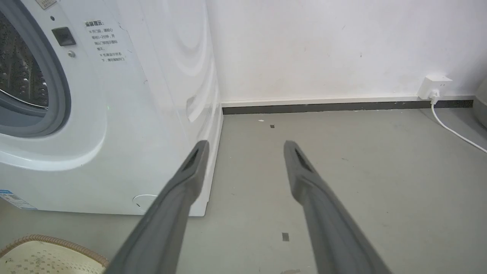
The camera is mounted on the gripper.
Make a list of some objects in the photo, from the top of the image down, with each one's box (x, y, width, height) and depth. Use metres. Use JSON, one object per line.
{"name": "white washing machine", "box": [0, 0, 223, 216], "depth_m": 0.293}
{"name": "white wall socket", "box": [417, 75, 35, 25], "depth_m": 0.725}
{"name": "white power plug", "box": [418, 75, 69, 78], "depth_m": 0.733}

